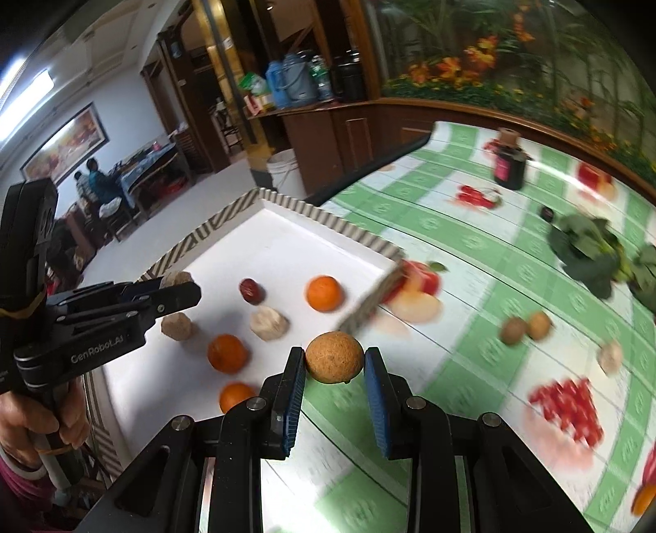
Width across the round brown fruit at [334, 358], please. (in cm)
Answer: 2.7cm
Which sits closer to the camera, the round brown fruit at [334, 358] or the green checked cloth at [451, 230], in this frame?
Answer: I'd say the round brown fruit.
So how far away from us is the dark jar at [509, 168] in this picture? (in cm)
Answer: It's roughly 27.2cm from the lens.
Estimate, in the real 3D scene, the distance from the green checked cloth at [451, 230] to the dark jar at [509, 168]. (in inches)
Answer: Somewhere around 6.7in.
